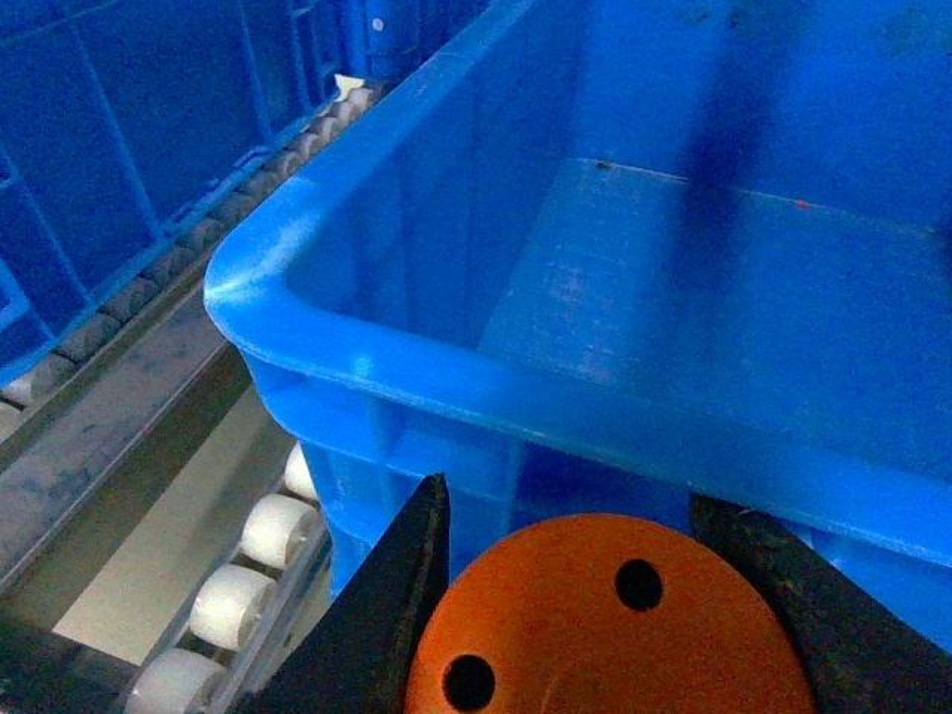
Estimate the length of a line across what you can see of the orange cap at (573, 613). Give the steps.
True span ~ 4.3 cm
Opposite edges: (433, 613), (774, 613)
Apparent span = 774 - 433 = 341 px
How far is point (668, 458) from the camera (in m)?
0.097
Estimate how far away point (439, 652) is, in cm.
6.6
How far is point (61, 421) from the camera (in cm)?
26.8
